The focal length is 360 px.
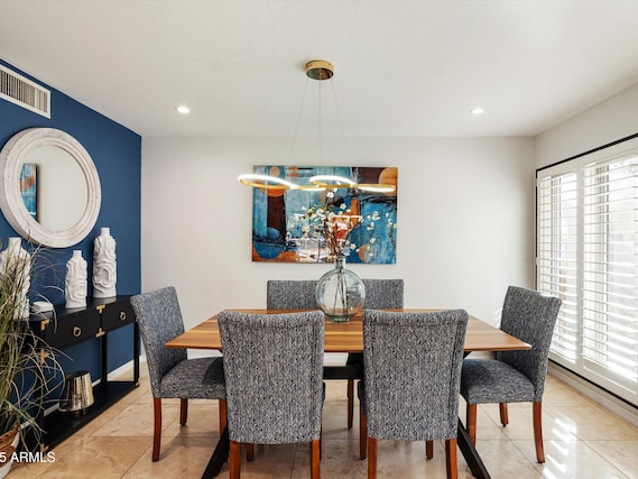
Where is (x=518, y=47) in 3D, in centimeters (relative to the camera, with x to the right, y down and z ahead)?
(118, -113, 208)

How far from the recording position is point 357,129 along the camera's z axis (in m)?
3.65

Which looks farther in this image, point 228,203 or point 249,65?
point 228,203

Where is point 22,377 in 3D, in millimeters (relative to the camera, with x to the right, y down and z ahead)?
(-1919, 896, 2422)

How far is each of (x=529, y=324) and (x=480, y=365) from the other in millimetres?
403

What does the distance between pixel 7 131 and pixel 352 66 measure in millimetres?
2320

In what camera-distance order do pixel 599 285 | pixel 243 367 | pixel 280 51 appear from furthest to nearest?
pixel 599 285 → pixel 280 51 → pixel 243 367

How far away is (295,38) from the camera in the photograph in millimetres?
2045

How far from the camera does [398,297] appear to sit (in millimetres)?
2892

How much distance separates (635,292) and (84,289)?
13.3ft

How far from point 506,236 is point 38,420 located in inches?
166

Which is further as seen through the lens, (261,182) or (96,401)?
(261,182)

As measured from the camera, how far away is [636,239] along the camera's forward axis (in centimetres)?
246

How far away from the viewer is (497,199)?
3835mm

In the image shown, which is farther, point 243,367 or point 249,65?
point 249,65

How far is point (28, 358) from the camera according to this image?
209cm

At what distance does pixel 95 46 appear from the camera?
219cm

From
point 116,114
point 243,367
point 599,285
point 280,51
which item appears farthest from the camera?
point 116,114

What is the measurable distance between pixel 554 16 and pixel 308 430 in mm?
2400

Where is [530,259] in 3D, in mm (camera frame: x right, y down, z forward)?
(2314, 220, 3821)

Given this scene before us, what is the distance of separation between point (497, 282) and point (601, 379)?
4.19 ft

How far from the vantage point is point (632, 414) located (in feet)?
8.25

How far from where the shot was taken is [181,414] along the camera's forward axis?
2618mm
